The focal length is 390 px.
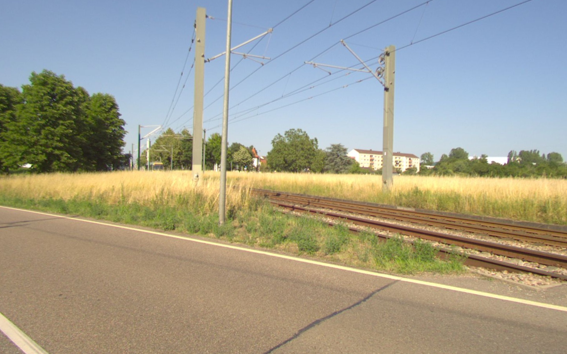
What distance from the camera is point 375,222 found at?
35.4 ft

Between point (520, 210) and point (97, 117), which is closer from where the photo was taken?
point (520, 210)

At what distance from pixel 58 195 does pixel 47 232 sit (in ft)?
33.9

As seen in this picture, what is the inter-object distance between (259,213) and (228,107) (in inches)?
117

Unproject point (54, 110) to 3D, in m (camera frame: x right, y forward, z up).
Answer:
(-22.07, 37.42, 6.21)

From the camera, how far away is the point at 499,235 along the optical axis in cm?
946

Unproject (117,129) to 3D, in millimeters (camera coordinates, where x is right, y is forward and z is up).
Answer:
(-19380, 45281, 5409)

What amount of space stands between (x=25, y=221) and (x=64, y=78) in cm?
3302

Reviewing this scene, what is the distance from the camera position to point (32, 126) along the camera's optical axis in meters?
35.9

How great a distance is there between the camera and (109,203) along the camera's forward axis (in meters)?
14.5

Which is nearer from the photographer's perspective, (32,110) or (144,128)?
(32,110)

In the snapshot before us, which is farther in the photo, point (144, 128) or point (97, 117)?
point (144, 128)

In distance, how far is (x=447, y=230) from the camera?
9833 millimetres

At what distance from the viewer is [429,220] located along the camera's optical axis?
1146 cm

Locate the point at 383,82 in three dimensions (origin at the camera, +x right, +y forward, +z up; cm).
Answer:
(480, 1853, 442)

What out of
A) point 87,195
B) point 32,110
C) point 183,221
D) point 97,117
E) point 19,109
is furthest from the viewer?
point 97,117

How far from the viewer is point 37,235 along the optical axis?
340 inches

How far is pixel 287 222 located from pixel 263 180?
21451 mm

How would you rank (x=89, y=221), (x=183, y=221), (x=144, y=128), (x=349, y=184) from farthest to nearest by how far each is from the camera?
(x=144, y=128), (x=349, y=184), (x=89, y=221), (x=183, y=221)

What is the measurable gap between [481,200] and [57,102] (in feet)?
130

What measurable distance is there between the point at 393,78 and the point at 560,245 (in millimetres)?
11765

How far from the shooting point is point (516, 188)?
14790 millimetres

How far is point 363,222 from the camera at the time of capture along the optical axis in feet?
37.3
